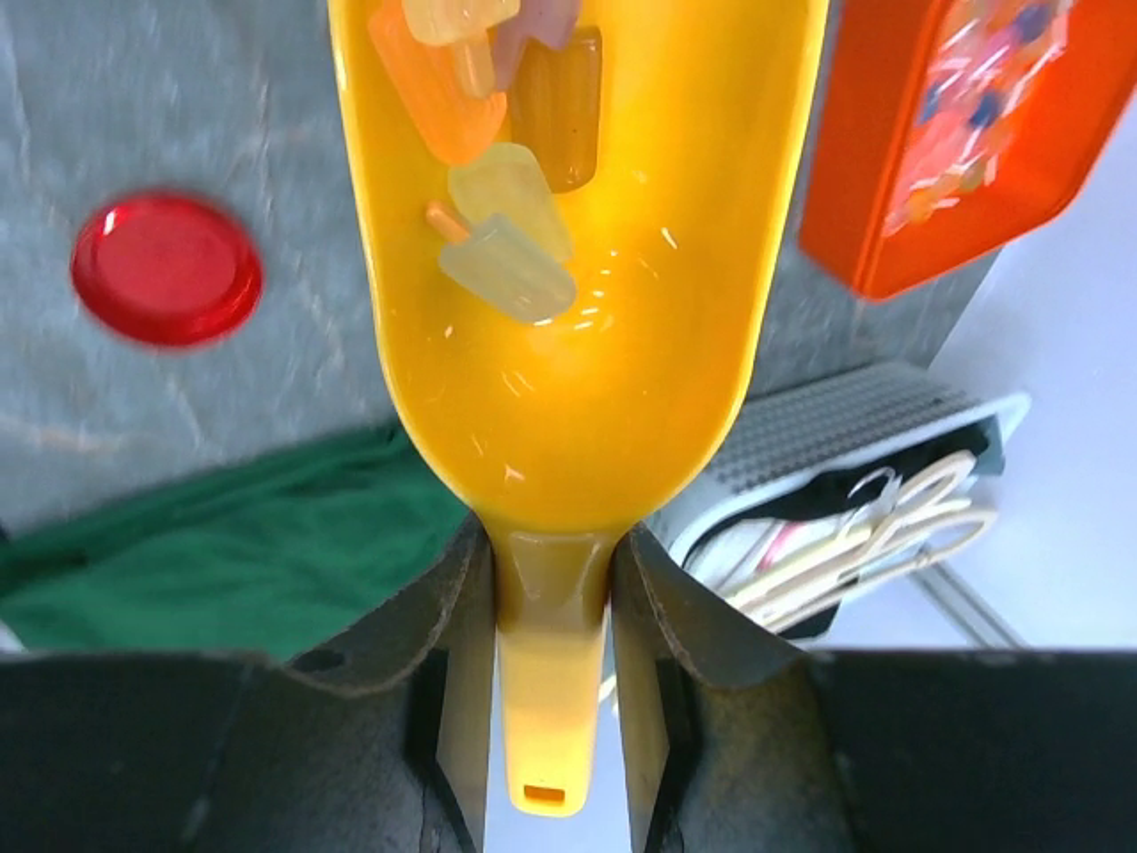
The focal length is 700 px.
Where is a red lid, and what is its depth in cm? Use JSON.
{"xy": [164, 267], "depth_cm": 26.8}
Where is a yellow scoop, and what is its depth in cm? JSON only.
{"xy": [565, 425], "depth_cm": 11.5}
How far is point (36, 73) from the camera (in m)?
0.213
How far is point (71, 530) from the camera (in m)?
0.323
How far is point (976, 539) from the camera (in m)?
0.676
